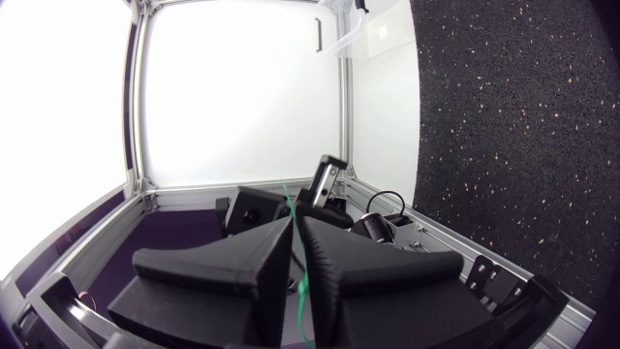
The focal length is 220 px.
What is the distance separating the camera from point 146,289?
0.04 meters

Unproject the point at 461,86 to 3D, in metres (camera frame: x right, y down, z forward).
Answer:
(0.296, -0.141, 0.308)

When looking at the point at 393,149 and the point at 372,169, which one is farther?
the point at 372,169

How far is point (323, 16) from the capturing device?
0.71 metres

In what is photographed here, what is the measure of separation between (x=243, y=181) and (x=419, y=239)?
57.9 cm

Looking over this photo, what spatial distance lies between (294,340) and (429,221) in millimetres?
1202

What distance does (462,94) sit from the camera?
310 millimetres

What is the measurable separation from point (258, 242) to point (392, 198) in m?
0.56

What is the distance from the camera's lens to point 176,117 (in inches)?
25.56

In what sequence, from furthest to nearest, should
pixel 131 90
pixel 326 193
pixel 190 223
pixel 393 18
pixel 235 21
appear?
pixel 190 223 → pixel 235 21 → pixel 131 90 → pixel 393 18 → pixel 326 193

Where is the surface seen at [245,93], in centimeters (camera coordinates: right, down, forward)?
(-18.5, -23.4, 69.7)

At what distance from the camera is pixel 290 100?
740 mm

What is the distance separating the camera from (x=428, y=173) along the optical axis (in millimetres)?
421

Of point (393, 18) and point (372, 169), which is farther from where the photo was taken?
point (372, 169)

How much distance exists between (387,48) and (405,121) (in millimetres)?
215

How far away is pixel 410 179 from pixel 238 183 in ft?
1.76

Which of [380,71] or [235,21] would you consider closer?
[380,71]

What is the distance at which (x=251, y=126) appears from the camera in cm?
72.3

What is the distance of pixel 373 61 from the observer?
0.60 metres

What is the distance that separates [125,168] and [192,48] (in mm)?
460

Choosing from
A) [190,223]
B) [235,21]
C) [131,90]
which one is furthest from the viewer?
[190,223]

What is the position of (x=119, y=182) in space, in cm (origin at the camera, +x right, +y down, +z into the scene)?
(-56.9, 6.0, 51.7)

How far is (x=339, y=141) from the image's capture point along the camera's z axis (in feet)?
2.66
